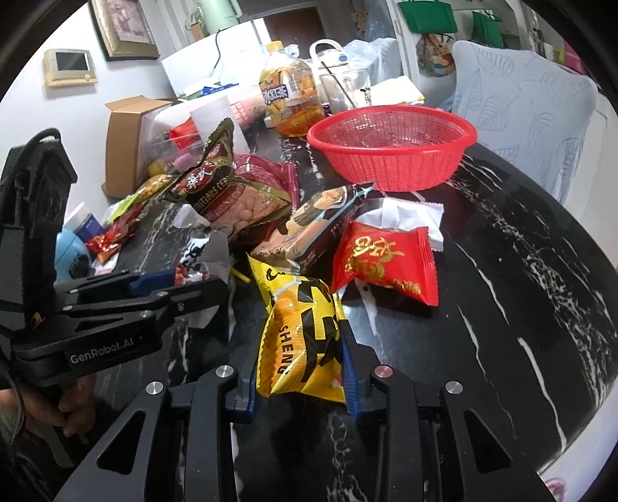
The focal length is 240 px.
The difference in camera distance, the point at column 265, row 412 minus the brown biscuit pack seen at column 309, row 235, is -3cm.
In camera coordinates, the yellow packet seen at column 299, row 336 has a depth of 9cm.
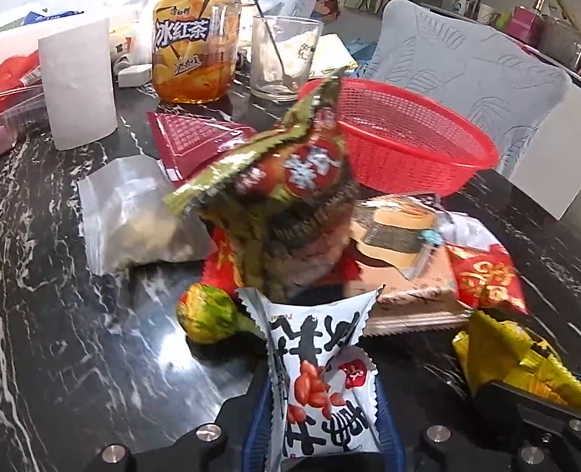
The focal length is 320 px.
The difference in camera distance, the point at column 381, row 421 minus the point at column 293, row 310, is -3cm.
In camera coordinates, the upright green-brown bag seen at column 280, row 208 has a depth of 10cm.
